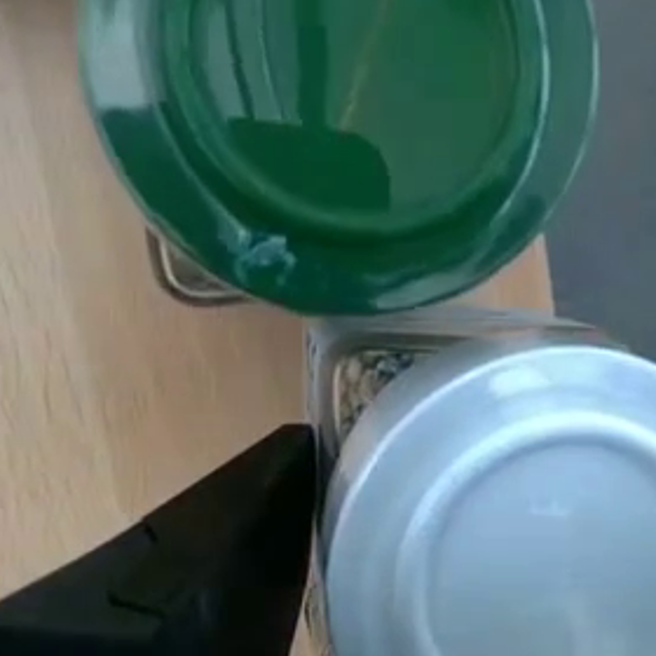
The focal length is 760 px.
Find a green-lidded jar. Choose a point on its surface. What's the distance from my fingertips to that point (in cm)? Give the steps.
Where the fingertips would meet: pixel (486, 457), depth: about 10.9 cm
Green-lidded jar: pixel (338, 57), depth: about 6.3 cm
Forward = object depth - fingertip depth = 6.3 - 10.9 = -4.6 cm
Right of the fingertips: about -1.7 cm
Down from the fingertips: about -4.1 cm
Straight-line distance = sqrt(forward^2 + right^2 + down^2) = sqrt((-4.6)^2 + (-1.7)^2 + (-4.1)^2) = 6.4 cm
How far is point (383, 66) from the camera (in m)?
0.06
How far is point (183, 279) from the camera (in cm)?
16.5
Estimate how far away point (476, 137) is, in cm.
6.6
